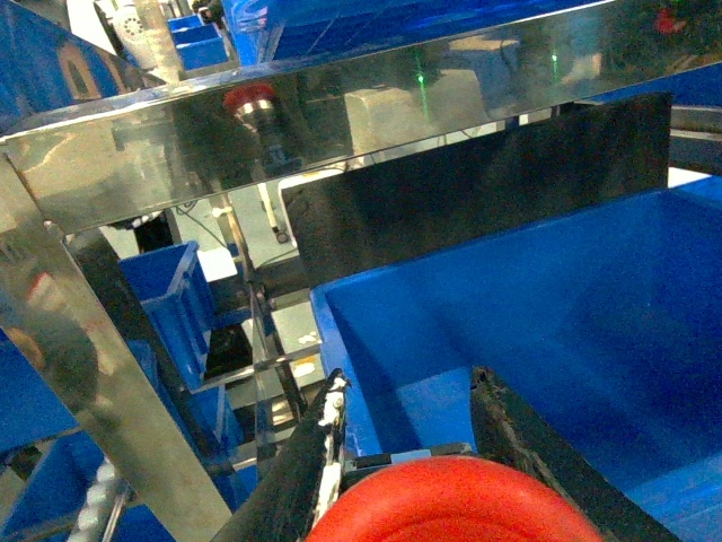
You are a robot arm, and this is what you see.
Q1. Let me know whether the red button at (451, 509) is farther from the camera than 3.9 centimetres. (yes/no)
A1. Yes.

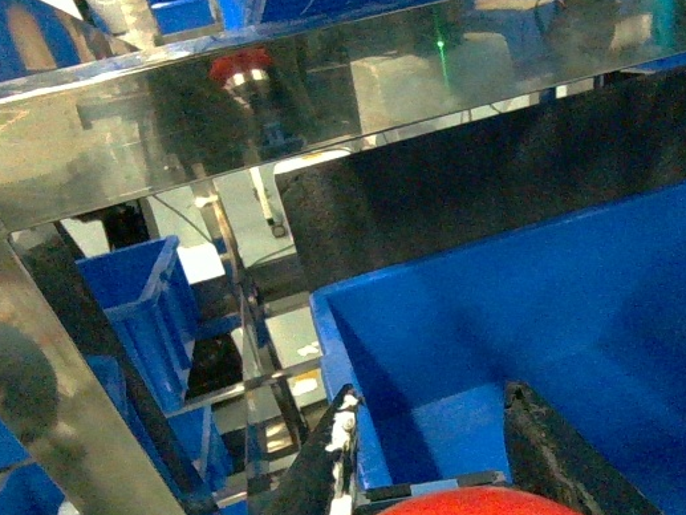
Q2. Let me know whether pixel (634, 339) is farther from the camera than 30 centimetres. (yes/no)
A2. Yes.

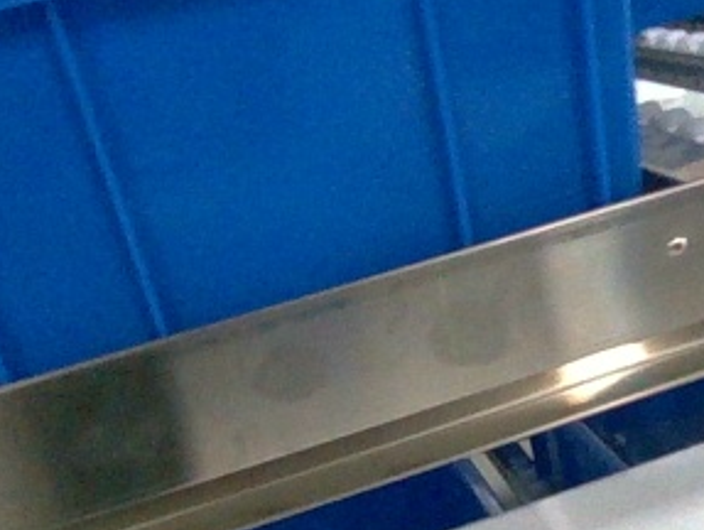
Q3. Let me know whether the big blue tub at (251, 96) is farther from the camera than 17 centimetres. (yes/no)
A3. Yes.

